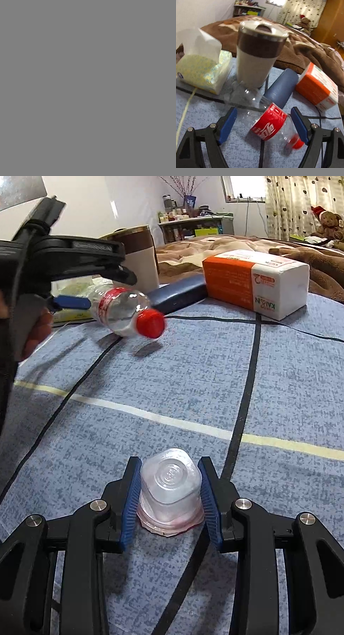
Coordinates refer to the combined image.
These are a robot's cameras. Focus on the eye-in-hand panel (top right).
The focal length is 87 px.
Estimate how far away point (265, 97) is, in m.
0.172
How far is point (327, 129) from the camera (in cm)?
6.3
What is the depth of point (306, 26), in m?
1.673
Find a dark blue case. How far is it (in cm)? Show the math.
Location: (281, 88)
Endpoints: (275, 80), (292, 93)
Size in the image = √((292 − 275)² + (93 − 80)²) = 21 px
Actual size ≈ 5.1 cm
Depth = focal length × actual size / size in the image = 87 × 5.1 / 21 = 21.1 cm
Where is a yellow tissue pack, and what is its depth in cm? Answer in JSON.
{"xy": [202, 71], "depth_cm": 13.0}
